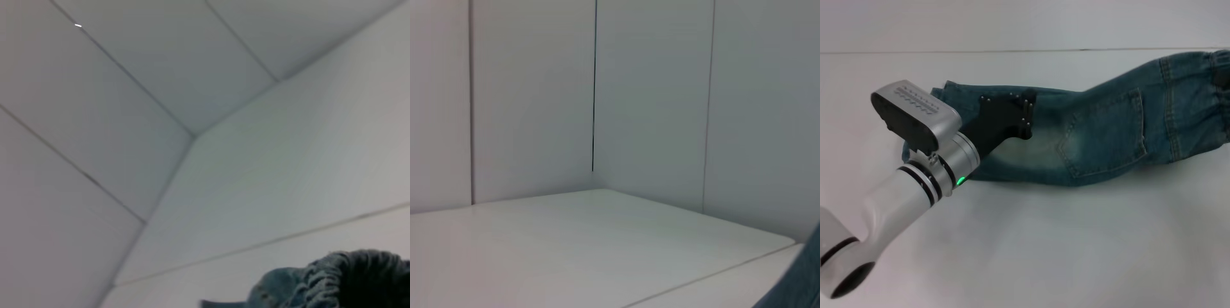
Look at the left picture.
Measure the spot at 347,123 to the spot at 56,258, straight line. I need it in centimeters. Roughly is fine.
72
Give me the depth of the spot at 62,92. I need it in centimeters. Roughly is fine.
105
What distance is the spot at 100,105 from the camera at, in centimeters? Roughly is fine.
111
